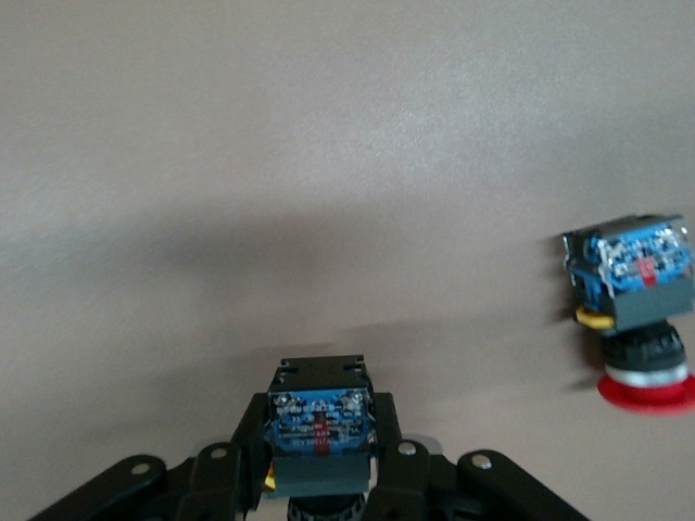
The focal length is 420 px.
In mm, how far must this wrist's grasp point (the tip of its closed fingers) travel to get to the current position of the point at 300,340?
37

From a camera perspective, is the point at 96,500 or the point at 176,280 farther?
the point at 176,280

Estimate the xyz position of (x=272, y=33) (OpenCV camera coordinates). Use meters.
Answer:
(-0.031, -0.092, 0.167)

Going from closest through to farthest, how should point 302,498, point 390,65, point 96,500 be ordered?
1. point 96,500
2. point 302,498
3. point 390,65

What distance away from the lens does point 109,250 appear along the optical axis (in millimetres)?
181

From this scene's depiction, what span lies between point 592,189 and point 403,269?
8.9cm

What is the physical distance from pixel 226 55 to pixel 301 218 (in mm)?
72

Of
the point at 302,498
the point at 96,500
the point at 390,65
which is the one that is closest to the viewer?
the point at 96,500

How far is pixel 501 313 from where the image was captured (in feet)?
0.621

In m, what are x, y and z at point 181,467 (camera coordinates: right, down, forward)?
(-0.048, 0.058, 0.118)

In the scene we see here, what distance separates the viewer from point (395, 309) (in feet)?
0.616

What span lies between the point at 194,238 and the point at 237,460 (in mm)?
100

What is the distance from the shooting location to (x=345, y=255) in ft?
0.601

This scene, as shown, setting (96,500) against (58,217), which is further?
(58,217)

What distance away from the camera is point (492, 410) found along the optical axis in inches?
7.79

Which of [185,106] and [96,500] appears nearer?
[96,500]

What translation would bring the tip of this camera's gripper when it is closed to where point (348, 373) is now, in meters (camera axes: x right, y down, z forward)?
(0.010, -0.019, -0.012)

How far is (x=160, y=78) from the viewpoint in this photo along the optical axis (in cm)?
16.9

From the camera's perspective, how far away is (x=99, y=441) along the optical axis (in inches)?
7.73

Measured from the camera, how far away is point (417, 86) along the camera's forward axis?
0.172 meters

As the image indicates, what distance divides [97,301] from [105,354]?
0.025 metres

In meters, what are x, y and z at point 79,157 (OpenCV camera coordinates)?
(-0.113, -0.044, 0.174)

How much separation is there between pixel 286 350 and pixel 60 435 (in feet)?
0.378

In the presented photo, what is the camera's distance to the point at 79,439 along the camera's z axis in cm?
19.6

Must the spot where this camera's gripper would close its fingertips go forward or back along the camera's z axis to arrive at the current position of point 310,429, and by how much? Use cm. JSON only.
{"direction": "back", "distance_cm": 2.2}

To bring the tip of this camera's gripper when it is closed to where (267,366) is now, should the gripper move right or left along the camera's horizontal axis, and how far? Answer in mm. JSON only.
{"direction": "left", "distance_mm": 27}

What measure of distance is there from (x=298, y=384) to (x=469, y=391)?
9.1 cm
